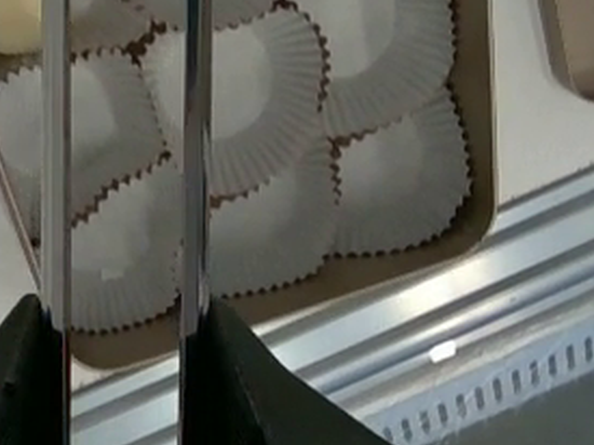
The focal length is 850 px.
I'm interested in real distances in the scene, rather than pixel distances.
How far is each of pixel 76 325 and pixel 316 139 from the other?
12.6 cm

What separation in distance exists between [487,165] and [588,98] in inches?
3.25

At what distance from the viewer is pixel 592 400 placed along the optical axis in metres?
0.528

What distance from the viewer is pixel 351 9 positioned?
35.3 cm

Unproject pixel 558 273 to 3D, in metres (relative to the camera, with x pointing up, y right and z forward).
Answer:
(-0.026, 0.133, 0.473)

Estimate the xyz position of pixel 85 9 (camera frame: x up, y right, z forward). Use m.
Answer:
(0.075, -0.075, 0.292)

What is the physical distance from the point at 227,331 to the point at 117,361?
0.227 meters

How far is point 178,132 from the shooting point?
324 mm

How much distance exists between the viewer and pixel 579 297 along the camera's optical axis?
48.4 centimetres

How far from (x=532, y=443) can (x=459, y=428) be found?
5.5 centimetres

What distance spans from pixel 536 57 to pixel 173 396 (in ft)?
0.765

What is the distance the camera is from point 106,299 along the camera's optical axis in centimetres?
35.0

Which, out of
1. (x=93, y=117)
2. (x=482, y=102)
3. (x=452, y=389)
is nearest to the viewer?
(x=93, y=117)

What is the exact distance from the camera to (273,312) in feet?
1.182

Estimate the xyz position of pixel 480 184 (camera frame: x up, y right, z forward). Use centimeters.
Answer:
(1.6, 7.4, 36.9)

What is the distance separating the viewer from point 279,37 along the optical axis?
1.088ft

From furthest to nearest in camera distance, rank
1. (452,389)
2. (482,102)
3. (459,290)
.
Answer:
1. (452,389)
2. (459,290)
3. (482,102)

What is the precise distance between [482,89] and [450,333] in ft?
0.540

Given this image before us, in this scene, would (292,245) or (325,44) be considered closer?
(325,44)

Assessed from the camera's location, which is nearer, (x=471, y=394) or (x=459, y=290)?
(x=459, y=290)

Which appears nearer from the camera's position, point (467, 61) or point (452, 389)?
point (467, 61)

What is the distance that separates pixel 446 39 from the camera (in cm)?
35.2

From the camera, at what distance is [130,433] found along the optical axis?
42.2cm
